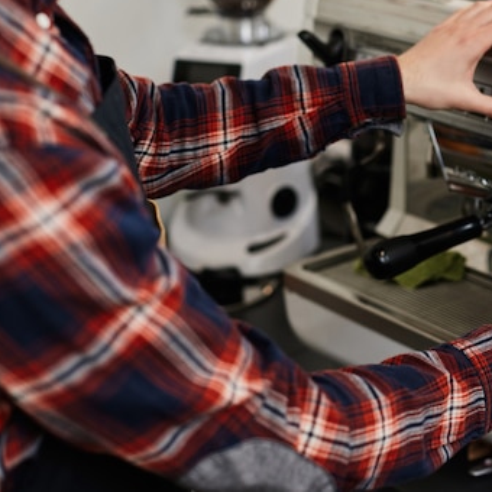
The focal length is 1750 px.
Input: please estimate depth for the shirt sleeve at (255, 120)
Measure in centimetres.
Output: 167.4 centimetres or so.
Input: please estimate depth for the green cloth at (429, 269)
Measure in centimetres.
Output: 184.3 centimetres or so.
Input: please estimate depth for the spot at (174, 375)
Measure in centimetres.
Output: 121.8 centimetres or so.
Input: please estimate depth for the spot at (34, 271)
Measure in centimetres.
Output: 117.2 centimetres or so.
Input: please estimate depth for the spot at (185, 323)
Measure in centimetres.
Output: 122.2 centimetres or so.
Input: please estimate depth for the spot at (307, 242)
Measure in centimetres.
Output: 237.3 centimetres or so.
